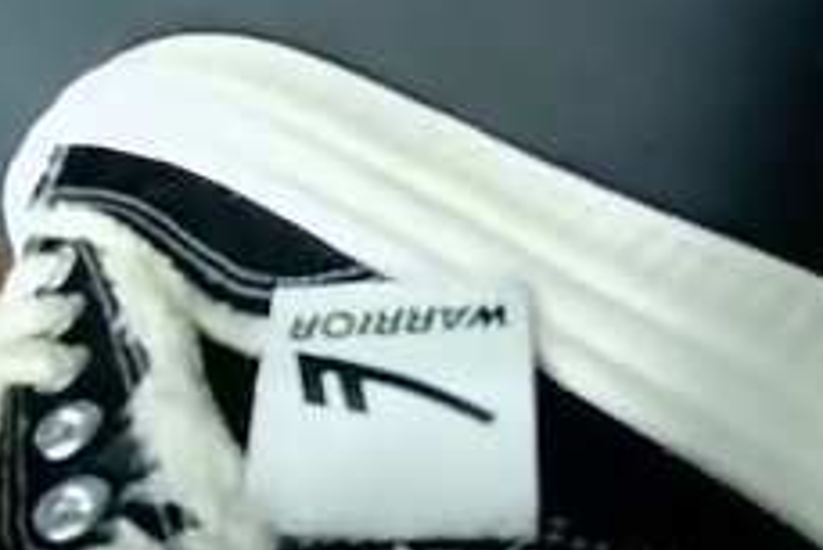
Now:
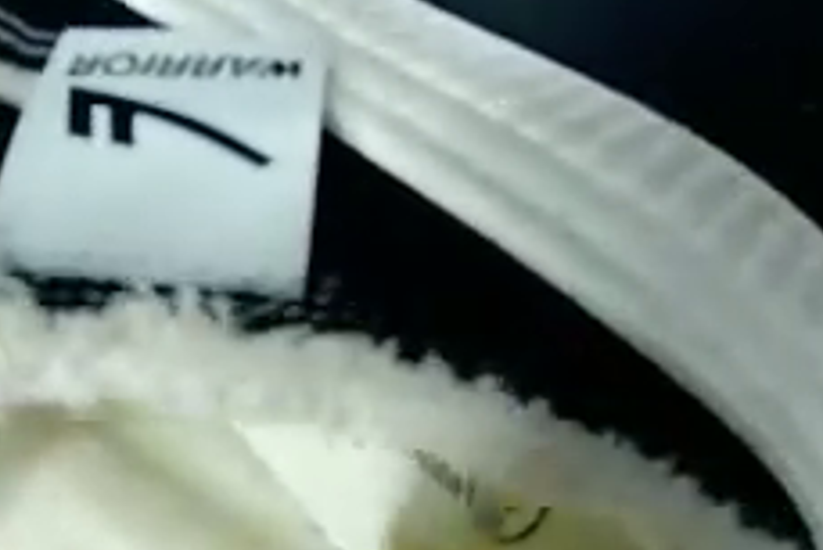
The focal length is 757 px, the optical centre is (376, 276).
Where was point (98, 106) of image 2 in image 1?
[327, 372]
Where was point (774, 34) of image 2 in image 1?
out of view
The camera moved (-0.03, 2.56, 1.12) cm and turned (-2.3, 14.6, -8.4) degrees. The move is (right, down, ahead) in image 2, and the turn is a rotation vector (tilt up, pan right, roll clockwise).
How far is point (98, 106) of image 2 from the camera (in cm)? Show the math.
In image 1: (327, 372)
Lens distortion: too large to triangulate
Estimated depth ≈ 8.2 cm
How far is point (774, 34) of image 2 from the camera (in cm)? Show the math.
In image 1: out of view, so can't triangulate
Estimated depth ≈ 8.1 cm
